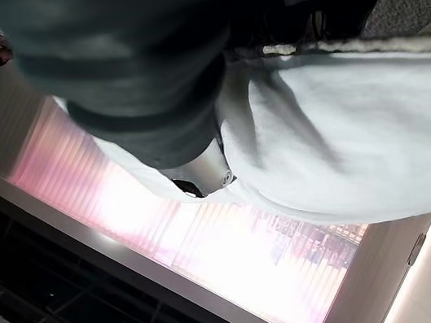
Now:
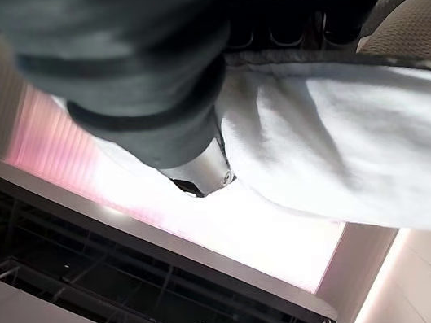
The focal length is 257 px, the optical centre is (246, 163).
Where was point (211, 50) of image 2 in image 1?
on the gripper
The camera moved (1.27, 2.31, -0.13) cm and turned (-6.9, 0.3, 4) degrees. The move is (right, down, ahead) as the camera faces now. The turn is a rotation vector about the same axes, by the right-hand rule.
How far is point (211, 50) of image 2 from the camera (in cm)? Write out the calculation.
Match in image 1: it moves with the camera, so can't triangulate
Depth by eye ≈ 7.0 cm
